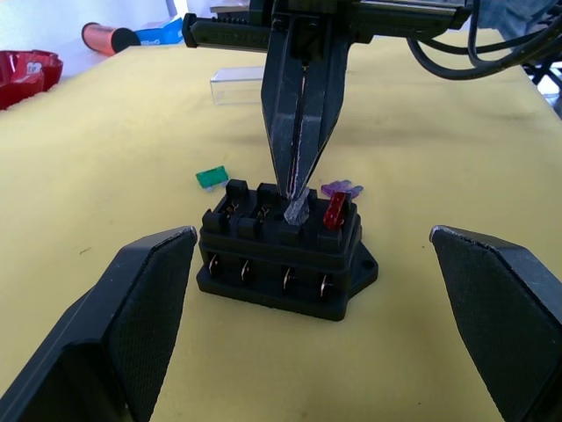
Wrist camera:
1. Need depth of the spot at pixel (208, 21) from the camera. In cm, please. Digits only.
17.1
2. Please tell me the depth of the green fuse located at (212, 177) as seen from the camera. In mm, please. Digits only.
215
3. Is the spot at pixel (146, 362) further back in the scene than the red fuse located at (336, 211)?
no
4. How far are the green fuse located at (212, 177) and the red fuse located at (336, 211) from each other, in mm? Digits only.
107
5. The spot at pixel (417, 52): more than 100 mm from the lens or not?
yes
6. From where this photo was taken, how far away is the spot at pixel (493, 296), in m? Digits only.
0.073
